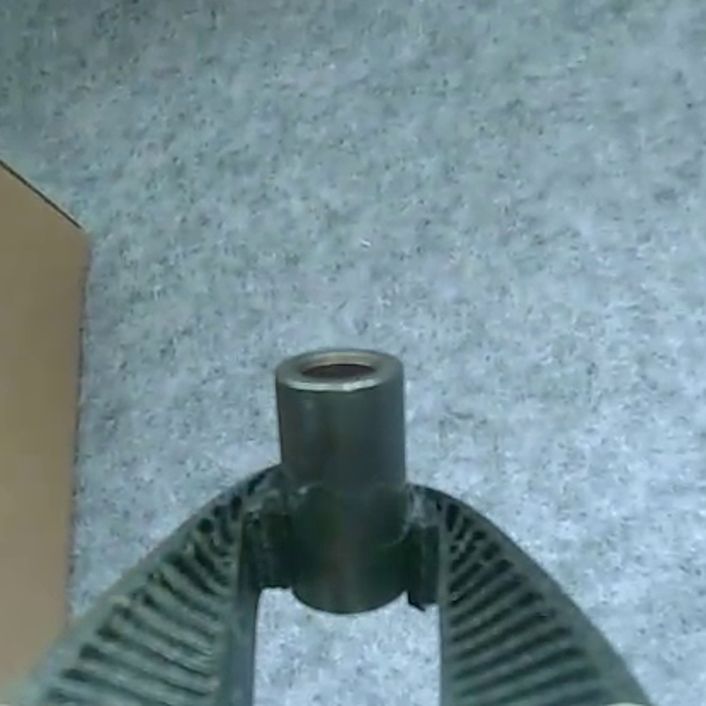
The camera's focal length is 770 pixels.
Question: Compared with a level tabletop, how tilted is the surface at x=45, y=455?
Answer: About 87 degrees.

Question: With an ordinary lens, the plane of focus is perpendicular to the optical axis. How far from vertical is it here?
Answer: About 65 degrees.

